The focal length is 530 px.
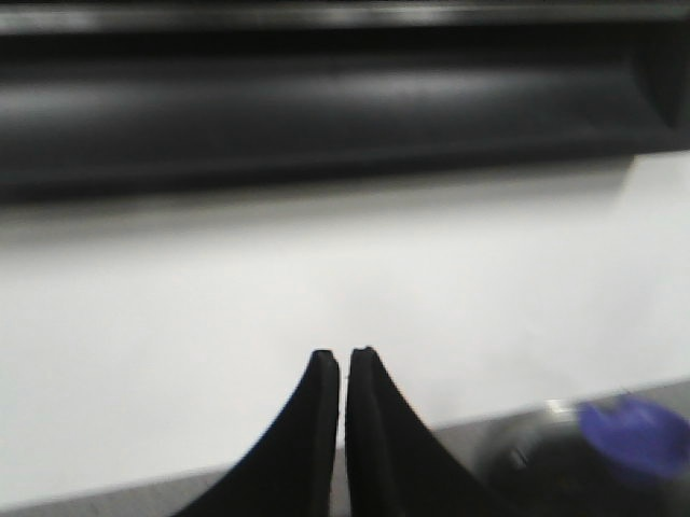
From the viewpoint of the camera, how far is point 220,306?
1.585ft

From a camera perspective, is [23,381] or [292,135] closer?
[292,135]

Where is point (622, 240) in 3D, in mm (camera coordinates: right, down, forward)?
(294, 4, 569)

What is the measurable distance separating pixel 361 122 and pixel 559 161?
17.5 cm

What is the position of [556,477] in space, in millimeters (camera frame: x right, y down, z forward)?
(122, 139, 309)

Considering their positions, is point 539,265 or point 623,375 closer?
point 539,265

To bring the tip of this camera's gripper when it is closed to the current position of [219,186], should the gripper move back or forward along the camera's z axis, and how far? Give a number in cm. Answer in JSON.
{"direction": "forward", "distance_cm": 27.7}

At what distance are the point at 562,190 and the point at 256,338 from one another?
0.335 metres

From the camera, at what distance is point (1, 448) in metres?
0.465

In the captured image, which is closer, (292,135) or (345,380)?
(292,135)

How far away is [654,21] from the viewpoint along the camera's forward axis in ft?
1.456

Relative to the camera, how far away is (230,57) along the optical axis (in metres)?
0.400

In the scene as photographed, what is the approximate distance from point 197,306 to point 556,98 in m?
0.364

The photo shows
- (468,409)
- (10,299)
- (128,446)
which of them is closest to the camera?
(10,299)

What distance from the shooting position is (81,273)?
440mm

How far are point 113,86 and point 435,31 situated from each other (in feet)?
0.815

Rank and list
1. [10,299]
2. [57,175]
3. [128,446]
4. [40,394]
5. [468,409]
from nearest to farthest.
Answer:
1. [57,175]
2. [10,299]
3. [40,394]
4. [128,446]
5. [468,409]

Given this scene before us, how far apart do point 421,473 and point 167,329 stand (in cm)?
44.3

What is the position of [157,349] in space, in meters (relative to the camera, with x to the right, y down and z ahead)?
(-0.168, 0.101, 0.478)

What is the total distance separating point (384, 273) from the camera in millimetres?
516

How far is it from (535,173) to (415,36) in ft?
0.623

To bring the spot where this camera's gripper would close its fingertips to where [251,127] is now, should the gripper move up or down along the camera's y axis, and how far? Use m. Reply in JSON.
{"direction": "up", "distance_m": 0.116}

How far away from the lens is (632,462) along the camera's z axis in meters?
0.268

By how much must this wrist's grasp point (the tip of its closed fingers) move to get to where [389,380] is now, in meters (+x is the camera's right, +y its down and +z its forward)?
(0.008, -0.007, -0.022)

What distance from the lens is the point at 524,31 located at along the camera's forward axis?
1.463ft

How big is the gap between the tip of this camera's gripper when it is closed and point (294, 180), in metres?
0.302

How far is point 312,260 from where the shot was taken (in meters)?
0.494
